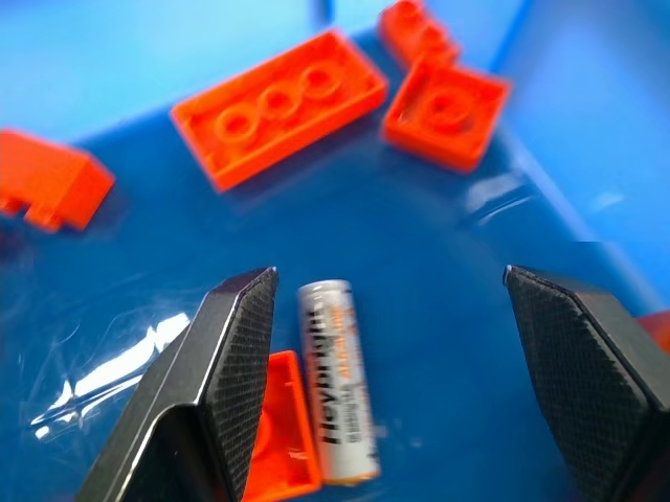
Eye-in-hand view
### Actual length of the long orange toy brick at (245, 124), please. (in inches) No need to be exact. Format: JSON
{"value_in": 3}

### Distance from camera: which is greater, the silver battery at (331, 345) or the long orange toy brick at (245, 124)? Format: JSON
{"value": "long orange toy brick"}

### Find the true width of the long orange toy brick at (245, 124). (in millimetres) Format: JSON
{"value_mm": 33}

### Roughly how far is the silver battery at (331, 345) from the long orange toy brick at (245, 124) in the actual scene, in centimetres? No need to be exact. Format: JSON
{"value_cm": 8}

